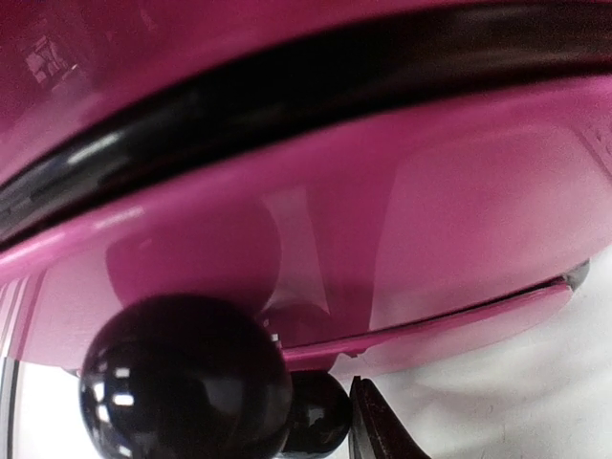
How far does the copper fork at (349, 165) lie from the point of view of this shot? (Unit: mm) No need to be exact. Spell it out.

No copper fork in view.

Where in the image can you see a small black knob?

(319, 410)

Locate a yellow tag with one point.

No yellow tag in this image.

